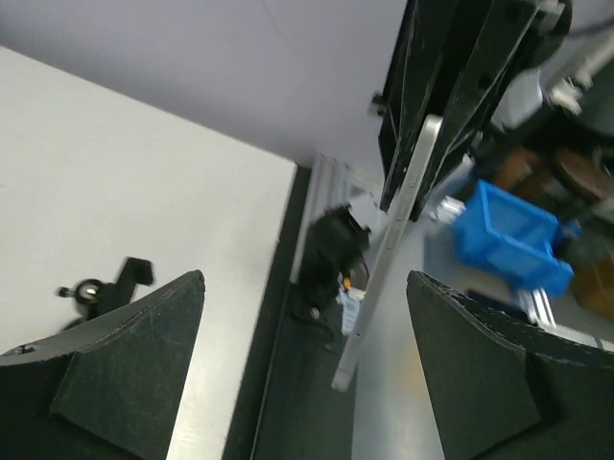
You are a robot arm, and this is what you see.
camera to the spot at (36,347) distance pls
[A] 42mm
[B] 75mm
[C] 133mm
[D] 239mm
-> B
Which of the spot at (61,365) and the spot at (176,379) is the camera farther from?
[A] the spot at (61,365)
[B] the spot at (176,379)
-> B
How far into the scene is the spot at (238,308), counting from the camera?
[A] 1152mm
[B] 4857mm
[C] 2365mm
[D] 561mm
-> D
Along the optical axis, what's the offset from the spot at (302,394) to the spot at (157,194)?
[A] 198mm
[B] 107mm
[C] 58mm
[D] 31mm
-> B
